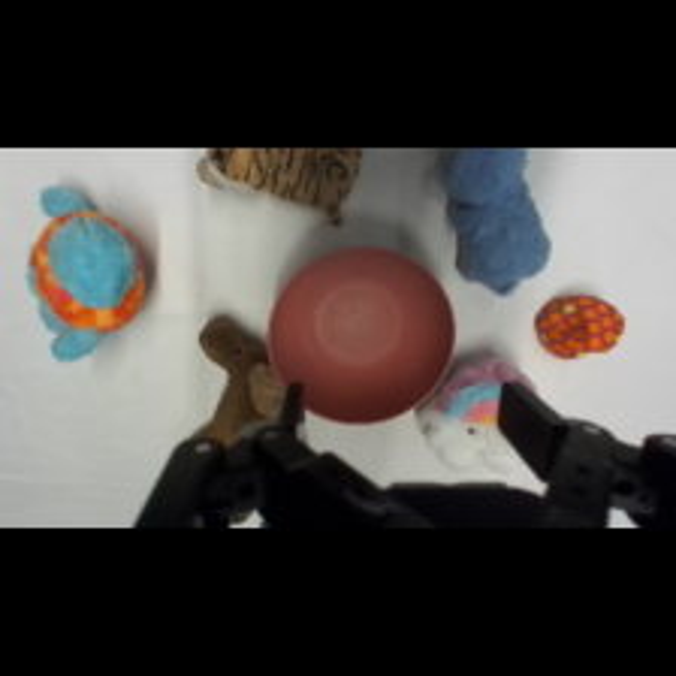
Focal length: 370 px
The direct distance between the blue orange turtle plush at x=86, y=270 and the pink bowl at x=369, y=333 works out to 27 cm.
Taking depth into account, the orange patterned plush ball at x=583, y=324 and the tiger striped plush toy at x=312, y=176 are 29 cm apart.
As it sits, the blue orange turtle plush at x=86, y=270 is 7 cm tall.
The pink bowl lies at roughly 40 cm from the camera.
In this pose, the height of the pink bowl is 6 cm.
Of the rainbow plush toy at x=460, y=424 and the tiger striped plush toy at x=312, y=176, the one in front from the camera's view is the tiger striped plush toy.
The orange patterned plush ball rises 6 cm from the table.
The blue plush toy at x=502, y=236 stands 7 cm high.
